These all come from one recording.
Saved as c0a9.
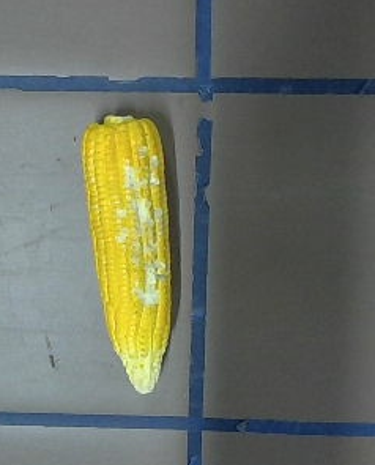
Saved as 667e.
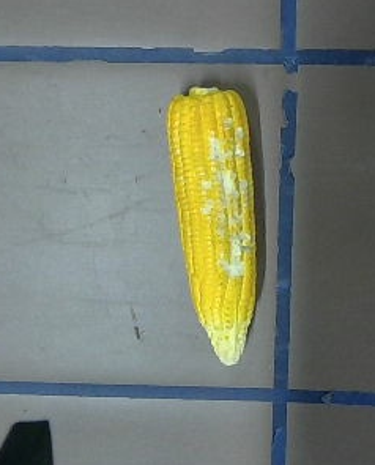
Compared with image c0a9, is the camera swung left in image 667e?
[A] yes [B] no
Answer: A
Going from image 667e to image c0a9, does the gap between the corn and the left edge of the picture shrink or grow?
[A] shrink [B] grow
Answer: A
